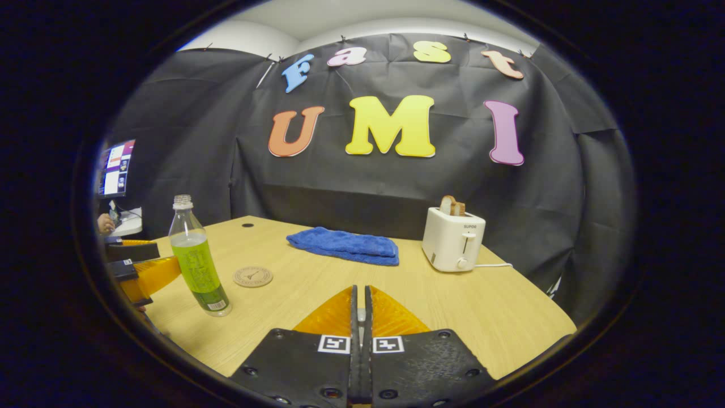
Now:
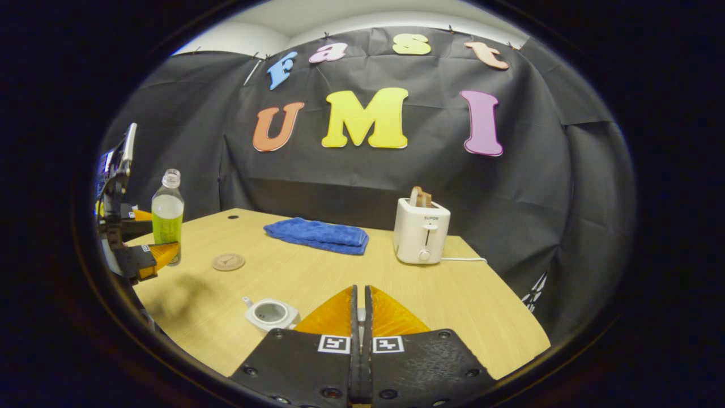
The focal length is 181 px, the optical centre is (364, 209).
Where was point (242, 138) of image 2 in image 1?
[257, 142]
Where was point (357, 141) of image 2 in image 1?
[383, 149]
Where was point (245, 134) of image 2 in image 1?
[260, 138]
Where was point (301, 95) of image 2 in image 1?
[320, 99]
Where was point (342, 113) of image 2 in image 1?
[367, 119]
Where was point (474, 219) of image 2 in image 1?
[497, 226]
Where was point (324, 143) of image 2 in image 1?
[348, 149]
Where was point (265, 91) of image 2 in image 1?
[281, 94]
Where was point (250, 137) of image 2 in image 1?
[266, 142]
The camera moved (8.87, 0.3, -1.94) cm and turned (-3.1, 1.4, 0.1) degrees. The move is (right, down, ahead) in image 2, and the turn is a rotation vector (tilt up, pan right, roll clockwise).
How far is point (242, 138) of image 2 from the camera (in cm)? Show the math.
In image 1: (257, 142)
Lens distortion: too large to triangulate
Depth ≈ 80.8 cm
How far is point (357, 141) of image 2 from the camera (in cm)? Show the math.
In image 1: (383, 149)
Lens distortion: too large to triangulate
Depth ≈ 68.5 cm
